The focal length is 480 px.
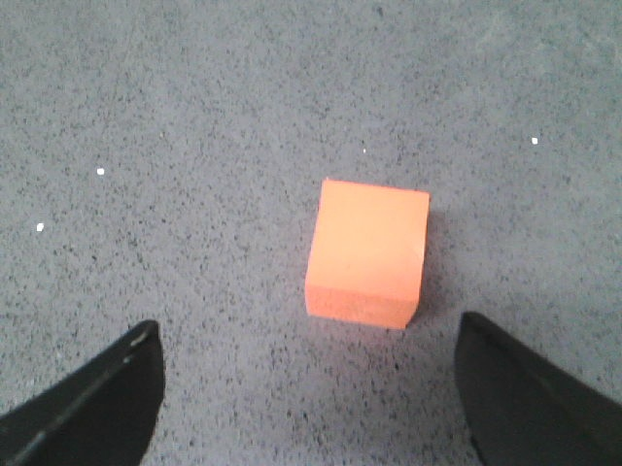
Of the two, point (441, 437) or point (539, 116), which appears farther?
point (539, 116)

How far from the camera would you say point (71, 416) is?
7.4cm

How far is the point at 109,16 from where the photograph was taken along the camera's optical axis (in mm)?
416

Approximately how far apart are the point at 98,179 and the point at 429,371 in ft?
0.849

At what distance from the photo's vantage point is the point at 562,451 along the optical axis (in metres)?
0.072

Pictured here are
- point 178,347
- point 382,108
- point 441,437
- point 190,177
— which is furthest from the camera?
point 382,108

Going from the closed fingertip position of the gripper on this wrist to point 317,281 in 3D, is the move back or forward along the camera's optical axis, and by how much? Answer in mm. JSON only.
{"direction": "forward", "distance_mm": 127}

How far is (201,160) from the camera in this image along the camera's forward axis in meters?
0.350

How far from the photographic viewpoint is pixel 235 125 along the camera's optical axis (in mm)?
363

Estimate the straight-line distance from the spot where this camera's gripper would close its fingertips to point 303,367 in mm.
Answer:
176

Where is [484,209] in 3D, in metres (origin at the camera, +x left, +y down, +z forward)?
(-0.120, -0.009, 0.326)

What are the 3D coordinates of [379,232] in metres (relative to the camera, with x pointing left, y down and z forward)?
(-0.038, 0.006, 0.255)

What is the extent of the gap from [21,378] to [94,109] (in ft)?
0.656

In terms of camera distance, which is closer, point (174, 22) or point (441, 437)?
point (441, 437)

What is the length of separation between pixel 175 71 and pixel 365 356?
26.7cm

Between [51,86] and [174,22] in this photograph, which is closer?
[51,86]

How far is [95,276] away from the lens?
1.027 feet

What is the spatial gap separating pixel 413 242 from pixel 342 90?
17.0 centimetres

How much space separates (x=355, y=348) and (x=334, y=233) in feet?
0.257

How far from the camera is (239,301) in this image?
0.993 ft

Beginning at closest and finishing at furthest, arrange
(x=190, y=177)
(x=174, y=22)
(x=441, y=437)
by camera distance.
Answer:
(x=441, y=437)
(x=190, y=177)
(x=174, y=22)

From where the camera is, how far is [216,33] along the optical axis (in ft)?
1.329

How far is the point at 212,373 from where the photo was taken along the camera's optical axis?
284 mm

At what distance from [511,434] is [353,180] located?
26.0 cm

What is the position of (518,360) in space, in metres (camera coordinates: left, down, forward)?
(-0.039, 0.026, 0.089)

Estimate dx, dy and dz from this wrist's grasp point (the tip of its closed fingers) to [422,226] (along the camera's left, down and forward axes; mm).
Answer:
(-58, -29, 139)

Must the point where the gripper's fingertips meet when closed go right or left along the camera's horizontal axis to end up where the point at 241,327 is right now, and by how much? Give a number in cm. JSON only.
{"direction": "left", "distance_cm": 4.4}
